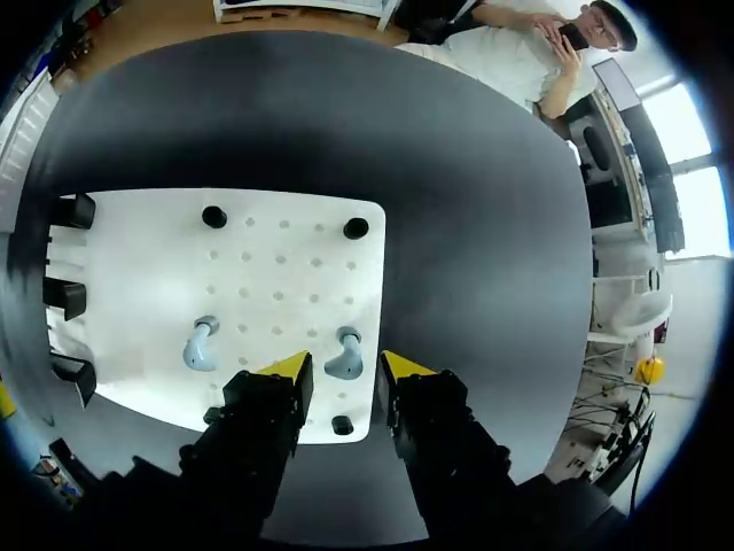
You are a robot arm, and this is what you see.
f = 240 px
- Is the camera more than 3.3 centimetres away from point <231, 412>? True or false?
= true
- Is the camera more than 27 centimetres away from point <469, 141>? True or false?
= false
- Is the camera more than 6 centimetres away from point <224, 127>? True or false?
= true
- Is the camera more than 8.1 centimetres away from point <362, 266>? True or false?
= true
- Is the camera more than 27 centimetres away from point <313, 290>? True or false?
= false
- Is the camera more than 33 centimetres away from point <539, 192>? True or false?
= false
